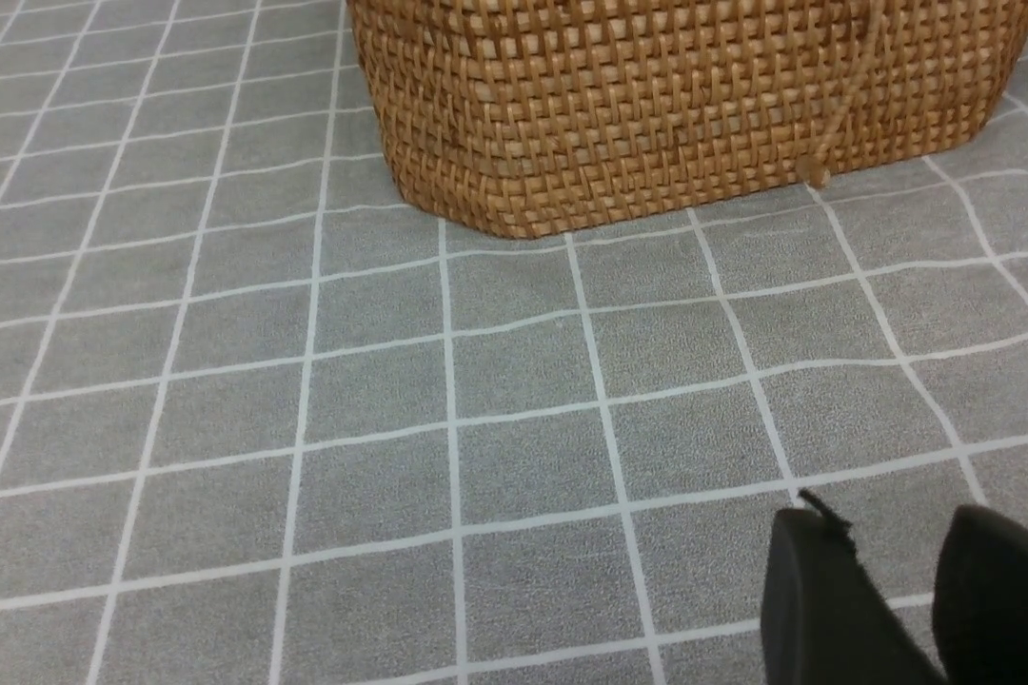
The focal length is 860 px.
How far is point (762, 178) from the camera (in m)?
0.332
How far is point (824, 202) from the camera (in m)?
0.328
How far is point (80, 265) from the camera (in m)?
0.340
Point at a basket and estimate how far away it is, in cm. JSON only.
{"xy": [580, 112], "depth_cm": 29.3}
